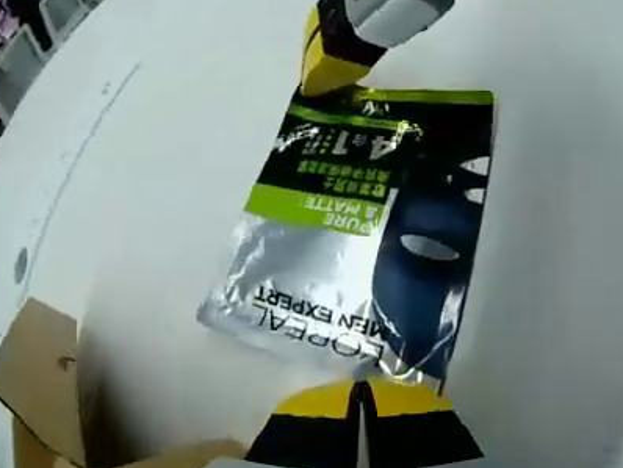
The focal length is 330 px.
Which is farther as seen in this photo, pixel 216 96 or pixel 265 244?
pixel 216 96

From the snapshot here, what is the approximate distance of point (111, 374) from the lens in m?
0.173

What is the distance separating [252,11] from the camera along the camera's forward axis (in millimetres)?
262

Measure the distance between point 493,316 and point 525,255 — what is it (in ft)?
0.105

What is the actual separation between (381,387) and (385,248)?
63mm

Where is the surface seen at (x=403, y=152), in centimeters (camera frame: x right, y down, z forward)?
(4.5, -4.1, 15.9)

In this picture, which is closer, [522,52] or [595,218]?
[595,218]

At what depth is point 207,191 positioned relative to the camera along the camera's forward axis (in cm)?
19.2

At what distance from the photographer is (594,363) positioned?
9.8cm

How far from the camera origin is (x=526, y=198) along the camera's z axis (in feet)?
0.440

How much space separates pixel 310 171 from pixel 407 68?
0.092 metres

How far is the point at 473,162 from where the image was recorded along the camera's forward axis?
0.481 ft

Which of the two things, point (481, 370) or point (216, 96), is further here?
point (216, 96)

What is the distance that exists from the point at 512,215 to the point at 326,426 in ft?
0.403

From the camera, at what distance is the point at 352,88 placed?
18.3 centimetres

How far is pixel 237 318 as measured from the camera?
156 millimetres

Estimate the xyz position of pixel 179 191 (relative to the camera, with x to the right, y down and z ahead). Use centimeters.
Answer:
(-8.6, -2.7, 20.0)

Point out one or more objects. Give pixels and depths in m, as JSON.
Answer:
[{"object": "white table", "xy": [603, 252], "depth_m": 0.112}]
